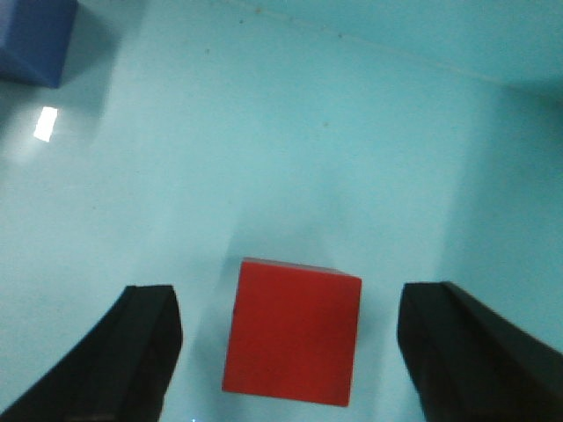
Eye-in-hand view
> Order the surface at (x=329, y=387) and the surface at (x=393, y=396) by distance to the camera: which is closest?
the surface at (x=329, y=387)
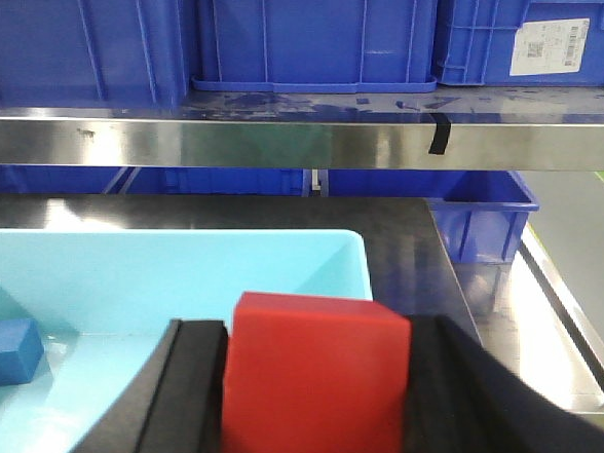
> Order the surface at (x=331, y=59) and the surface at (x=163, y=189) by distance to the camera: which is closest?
the surface at (x=331, y=59)
